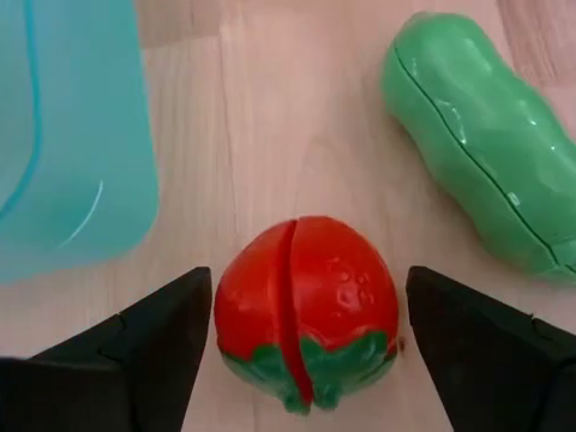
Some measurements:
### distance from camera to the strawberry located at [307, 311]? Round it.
8 centimeters.

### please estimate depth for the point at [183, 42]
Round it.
14 centimeters.

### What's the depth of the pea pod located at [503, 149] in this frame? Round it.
9 centimeters.

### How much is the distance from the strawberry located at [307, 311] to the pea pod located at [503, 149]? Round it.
6 centimeters.

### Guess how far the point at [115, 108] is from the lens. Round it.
14 centimeters.

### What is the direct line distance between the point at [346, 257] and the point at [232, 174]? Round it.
5 centimeters.

